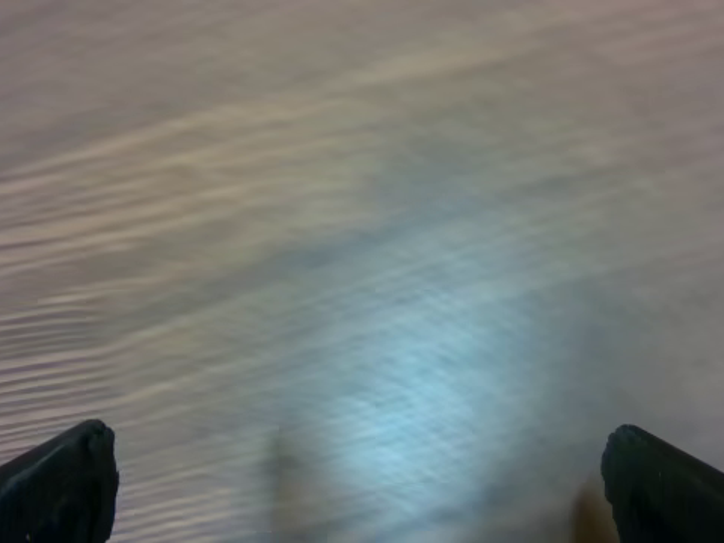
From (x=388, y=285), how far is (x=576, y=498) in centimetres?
8.1

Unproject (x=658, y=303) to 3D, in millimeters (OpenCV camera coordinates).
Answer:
(88, 10, 142)

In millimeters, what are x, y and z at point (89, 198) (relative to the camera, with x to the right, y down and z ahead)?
(-112, -30, 202)

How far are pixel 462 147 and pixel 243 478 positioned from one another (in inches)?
5.20

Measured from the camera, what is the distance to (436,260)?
162 millimetres

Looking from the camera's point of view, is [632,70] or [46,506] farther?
[632,70]

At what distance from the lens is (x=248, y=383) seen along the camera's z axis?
16.1 centimetres

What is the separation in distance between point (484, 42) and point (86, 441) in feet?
0.600

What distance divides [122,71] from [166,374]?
14.5 cm

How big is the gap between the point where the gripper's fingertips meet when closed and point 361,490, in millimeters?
56

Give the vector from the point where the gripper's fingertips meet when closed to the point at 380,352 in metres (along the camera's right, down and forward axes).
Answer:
(0.004, -0.009, 0.060)

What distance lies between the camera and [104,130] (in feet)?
0.702

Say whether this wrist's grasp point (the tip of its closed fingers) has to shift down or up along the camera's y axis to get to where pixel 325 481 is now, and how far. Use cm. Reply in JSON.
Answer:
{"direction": "down", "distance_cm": 2.8}

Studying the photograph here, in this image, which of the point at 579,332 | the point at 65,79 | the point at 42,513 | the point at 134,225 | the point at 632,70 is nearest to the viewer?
the point at 42,513

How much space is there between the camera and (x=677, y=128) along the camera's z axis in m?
0.159

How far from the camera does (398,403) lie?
14.9 centimetres

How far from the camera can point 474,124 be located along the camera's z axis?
17.6cm

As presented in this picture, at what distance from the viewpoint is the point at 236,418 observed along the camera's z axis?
0.158m

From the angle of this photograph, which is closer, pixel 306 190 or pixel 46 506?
pixel 46 506

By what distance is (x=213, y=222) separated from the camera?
185mm

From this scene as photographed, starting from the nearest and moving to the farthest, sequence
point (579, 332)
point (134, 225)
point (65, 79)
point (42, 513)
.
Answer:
1. point (42, 513)
2. point (579, 332)
3. point (134, 225)
4. point (65, 79)

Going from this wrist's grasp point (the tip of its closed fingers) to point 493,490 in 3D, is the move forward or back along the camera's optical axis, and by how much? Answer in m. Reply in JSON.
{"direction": "forward", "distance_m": 0.040}

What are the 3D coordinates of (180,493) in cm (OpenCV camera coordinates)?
(-5.7, 7.0, 15.3)

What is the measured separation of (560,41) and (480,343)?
119mm

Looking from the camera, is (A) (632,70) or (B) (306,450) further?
(A) (632,70)

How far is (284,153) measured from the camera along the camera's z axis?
0.621ft

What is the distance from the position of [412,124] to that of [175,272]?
4.07 inches
